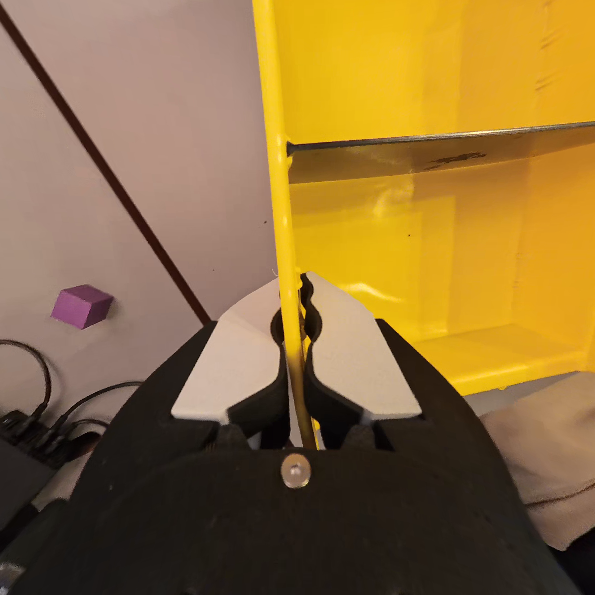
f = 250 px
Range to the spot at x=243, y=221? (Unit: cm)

Roughly 20 cm from the viewpoint.

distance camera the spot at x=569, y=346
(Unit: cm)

It's about 18 cm away.

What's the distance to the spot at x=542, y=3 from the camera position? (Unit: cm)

16 cm from the camera.

